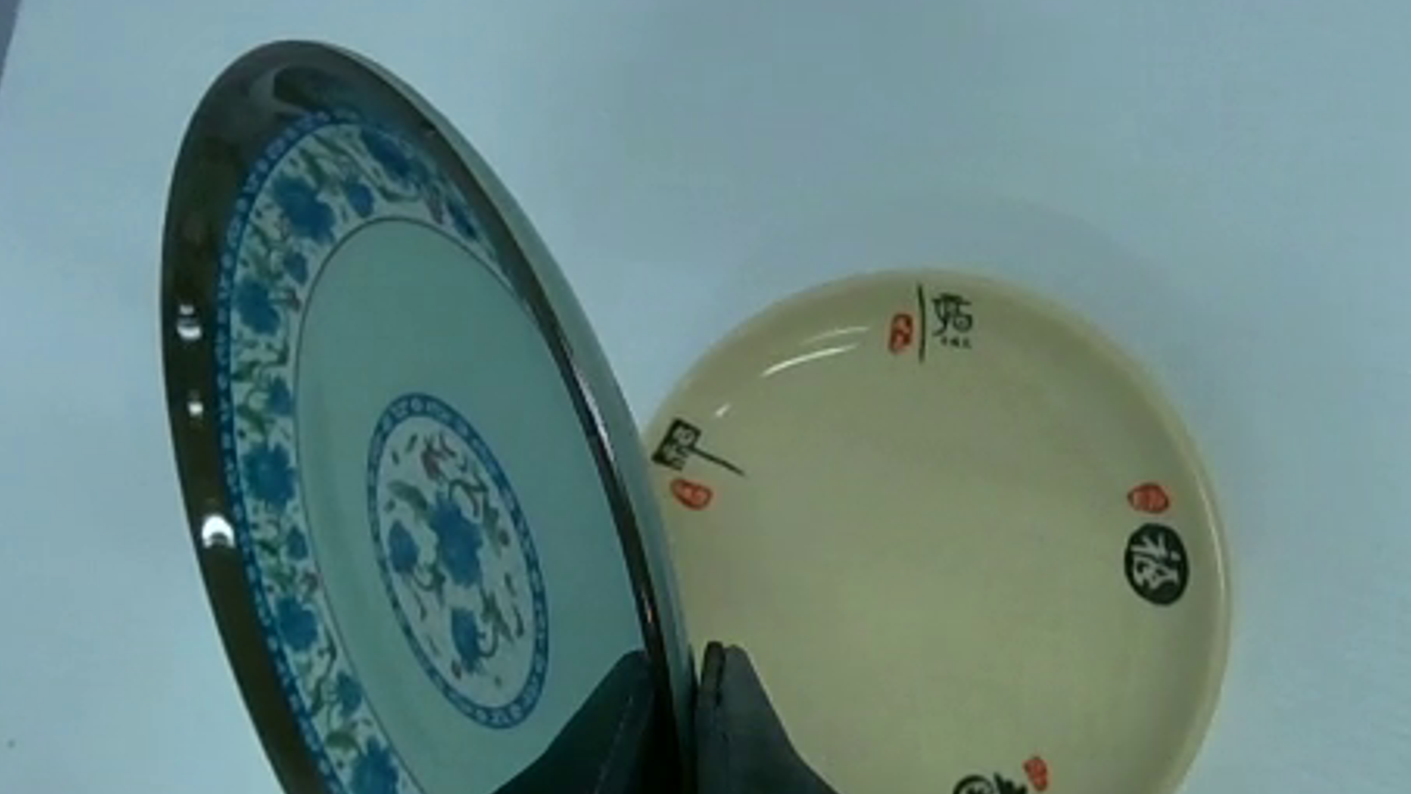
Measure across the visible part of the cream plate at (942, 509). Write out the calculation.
True span ≈ 14.1 cm
Opposite edges: (740, 330), (1182, 773)
Span in pixels = √((1182 - 740)² + (773 - 330)²) = 626 px
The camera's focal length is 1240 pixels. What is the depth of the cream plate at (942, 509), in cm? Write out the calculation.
Distance = focal length × true span / span in pixels = 1240 × 14.1 / 626 = 27.9 cm
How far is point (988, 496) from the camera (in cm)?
27.8
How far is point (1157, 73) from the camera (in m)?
0.276
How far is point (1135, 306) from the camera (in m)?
0.274
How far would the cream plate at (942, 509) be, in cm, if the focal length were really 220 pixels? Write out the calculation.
Distance = focal length × true span / span in pixels = 220 × 14.1 / 626 = 5.0 cm
